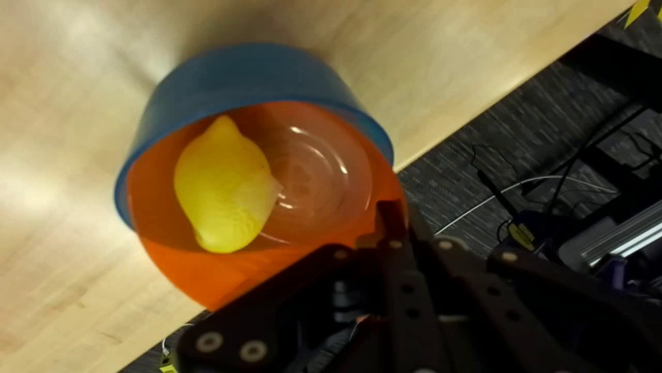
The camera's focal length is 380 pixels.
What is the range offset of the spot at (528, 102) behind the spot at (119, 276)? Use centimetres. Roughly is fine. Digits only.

100

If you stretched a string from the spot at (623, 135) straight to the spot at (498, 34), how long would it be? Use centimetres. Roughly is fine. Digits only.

137

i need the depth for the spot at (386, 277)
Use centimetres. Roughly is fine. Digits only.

10

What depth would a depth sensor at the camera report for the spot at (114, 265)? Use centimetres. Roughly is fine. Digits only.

25

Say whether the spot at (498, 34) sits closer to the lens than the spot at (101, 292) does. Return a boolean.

true

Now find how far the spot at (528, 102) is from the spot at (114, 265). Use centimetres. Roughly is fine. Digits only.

132

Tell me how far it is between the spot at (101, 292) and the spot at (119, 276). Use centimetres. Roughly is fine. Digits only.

2

